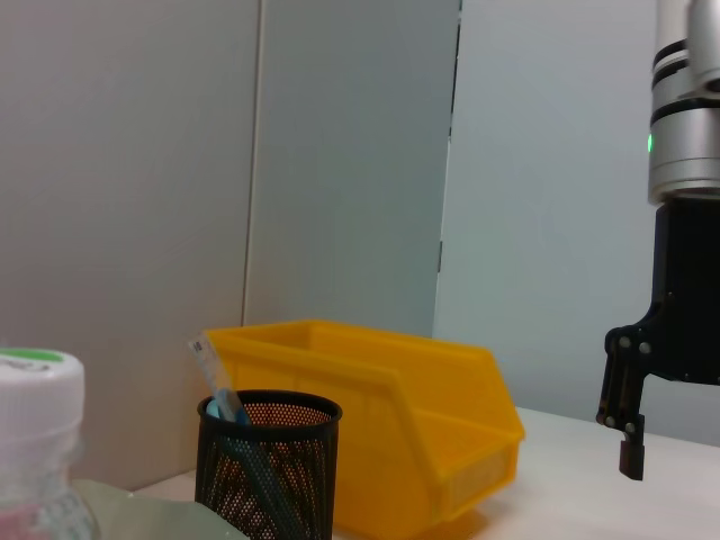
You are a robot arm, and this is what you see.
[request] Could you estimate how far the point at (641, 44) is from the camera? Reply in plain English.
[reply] I'd say 85.3cm.
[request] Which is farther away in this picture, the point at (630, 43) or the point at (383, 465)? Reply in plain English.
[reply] The point at (630, 43) is the more distant one.
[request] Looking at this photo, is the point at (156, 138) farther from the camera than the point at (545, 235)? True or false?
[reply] False.
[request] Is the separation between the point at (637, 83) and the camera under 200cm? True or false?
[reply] True.
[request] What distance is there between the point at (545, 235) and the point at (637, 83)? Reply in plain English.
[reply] Straight line: 21.5cm.
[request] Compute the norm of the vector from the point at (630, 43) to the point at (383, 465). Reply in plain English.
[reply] 66.3cm or so.
